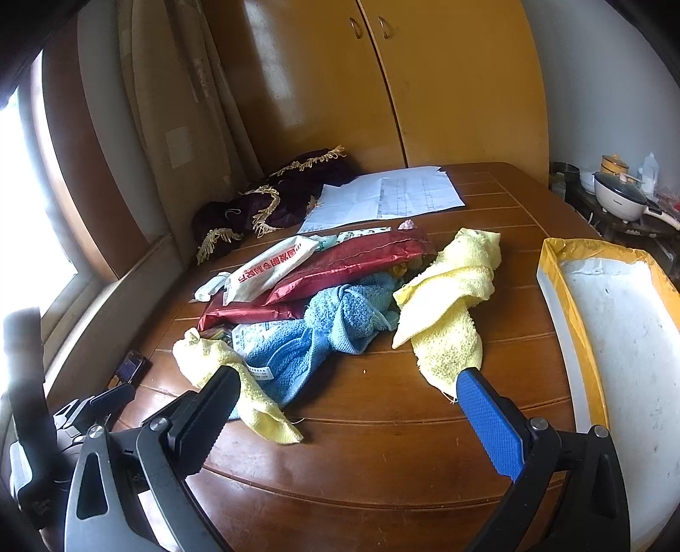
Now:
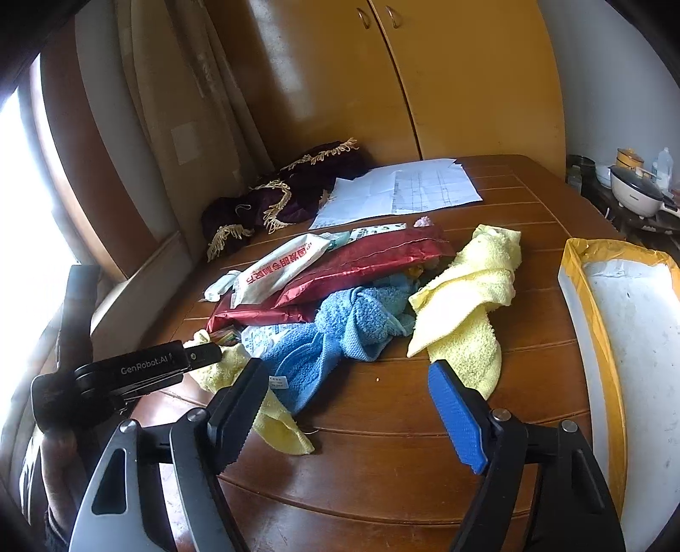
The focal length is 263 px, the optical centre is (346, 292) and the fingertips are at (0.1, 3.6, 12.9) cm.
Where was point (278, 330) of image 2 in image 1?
[268, 327]
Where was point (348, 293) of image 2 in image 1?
[335, 290]
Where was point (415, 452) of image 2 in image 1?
[402, 439]
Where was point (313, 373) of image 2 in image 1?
[302, 366]
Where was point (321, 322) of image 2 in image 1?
[310, 318]
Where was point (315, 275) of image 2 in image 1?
[305, 274]
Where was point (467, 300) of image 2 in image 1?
[448, 295]
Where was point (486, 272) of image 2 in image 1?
[466, 269]
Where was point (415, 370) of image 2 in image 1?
[401, 361]
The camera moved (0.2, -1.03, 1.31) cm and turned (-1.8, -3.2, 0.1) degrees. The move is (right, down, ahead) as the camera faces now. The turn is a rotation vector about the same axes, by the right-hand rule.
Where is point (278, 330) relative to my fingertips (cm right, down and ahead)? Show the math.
Same point in image 1: (268, 327)
Lens distortion: small
With the camera's turn undone = (268, 327) rotated by (1.8, 3.2, -0.1) degrees = (284, 318)
Shift in y = 318 − 330 = -12 px
Pixels from centre = 318 − 292 = 26 px
Depth = (focal length × move down − pixels from centre × move ahead) / shift = (263 × (-1.03) − 26 × 1.31) / (-12) = (-270.89 − 34.06) / (-12) = -304.95 / (-12) = 25.4 cm
Right of the camera ≈ -6.8 cm
Down from the camera ≈ 3.8 cm
Offset = (right, down, depth) − fingertips = (-6.8, 3.8, 25.4) − (0.1, 3.6, 12.9) = (-6.9, 0.2, 12.5) cm
Between the fingers? no
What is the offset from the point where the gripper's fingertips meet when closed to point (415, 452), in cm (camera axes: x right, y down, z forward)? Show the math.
Same point in image 1: (402, 439)
Lens distortion: too large to triangulate
Depth ≈ 14.9 cm
Right of the camera ≈ 4.7 cm
Down from the camera ≈ 10.9 cm
Offset = (right, down, depth) − fingertips = (4.7, 10.9, 14.9) − (0.1, 3.6, 12.9) = (4.6, 7.3, 2.0) cm
Between the fingers? no
